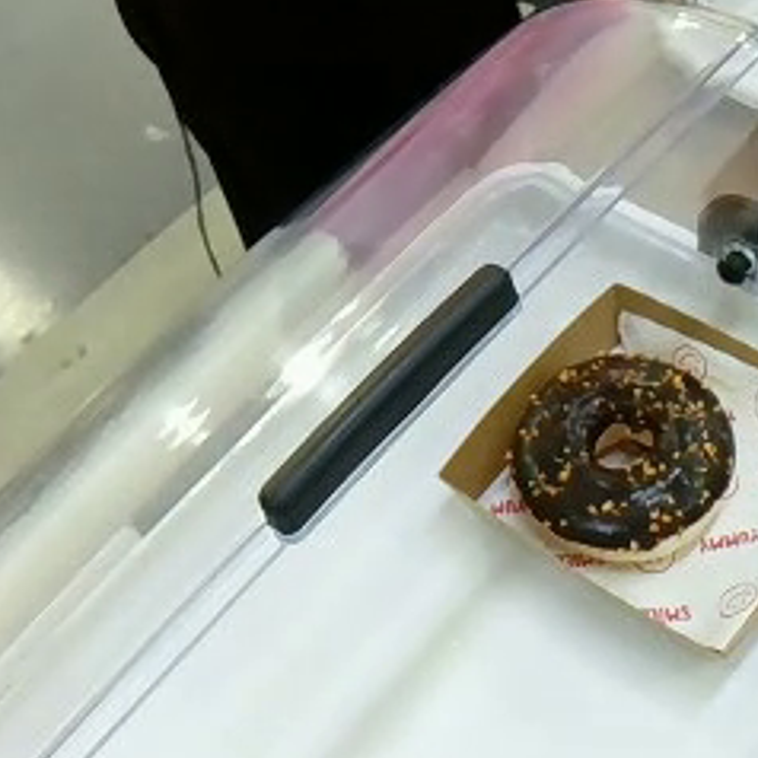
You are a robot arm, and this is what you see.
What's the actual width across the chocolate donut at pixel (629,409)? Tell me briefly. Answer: Edge to edge, the chocolate donut at pixel (629,409) spans 89 millimeters.
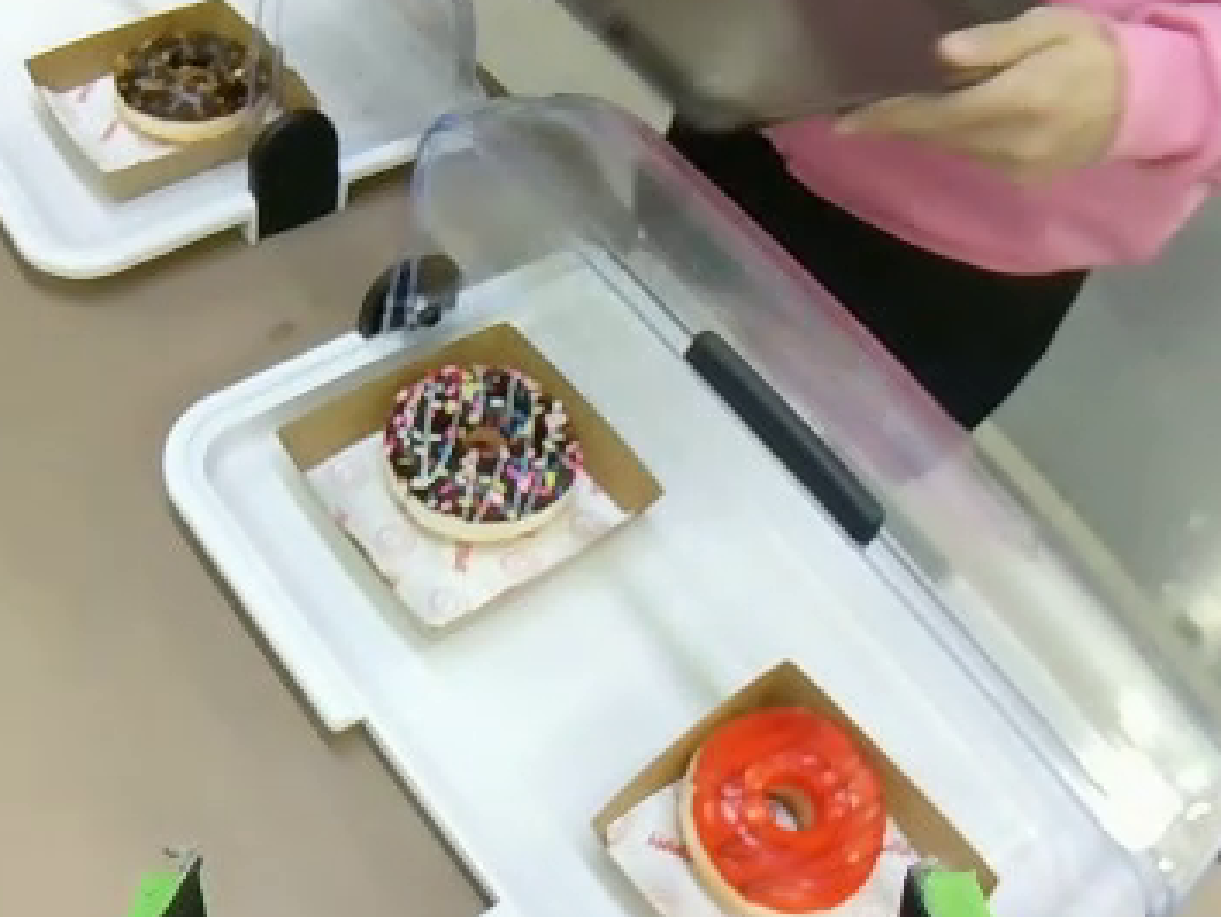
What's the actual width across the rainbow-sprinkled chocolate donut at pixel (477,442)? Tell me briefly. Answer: Edge to edge, the rainbow-sprinkled chocolate donut at pixel (477,442) spans 94 millimeters.
